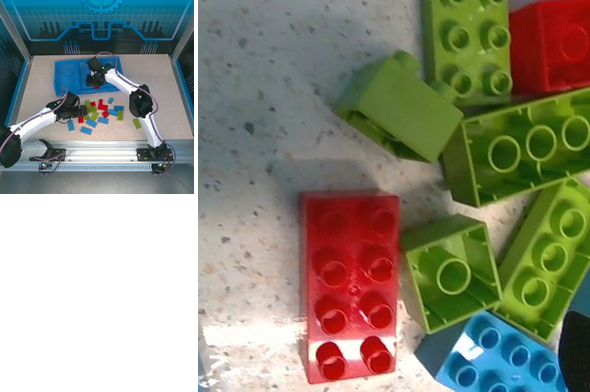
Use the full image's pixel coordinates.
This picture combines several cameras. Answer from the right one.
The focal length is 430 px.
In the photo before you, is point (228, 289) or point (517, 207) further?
point (517, 207)

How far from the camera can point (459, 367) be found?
0.538 feet

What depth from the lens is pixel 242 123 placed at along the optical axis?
0.473ft

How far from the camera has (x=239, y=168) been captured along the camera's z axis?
0.478ft

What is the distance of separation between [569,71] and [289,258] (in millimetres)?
124

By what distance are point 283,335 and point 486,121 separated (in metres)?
0.109

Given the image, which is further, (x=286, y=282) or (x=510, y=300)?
(x=510, y=300)

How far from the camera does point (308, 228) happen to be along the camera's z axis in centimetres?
13.9

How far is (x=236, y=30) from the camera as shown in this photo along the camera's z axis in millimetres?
139

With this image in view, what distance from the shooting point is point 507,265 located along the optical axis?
181 mm

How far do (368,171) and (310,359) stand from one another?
6.9 cm

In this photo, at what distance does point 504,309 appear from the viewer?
0.183 meters

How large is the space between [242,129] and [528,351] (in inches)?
5.34

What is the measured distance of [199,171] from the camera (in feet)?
0.464

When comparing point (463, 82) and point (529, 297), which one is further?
point (529, 297)

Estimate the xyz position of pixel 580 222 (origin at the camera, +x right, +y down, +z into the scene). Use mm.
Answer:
(77, 11, 187)

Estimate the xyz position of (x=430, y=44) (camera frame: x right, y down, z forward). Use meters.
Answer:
(0.013, -0.055, 0.157)

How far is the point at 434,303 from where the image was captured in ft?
0.529

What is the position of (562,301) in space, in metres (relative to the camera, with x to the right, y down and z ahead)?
(0.070, 0.044, 0.188)

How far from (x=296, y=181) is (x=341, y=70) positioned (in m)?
0.043

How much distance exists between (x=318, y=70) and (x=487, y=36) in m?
0.062
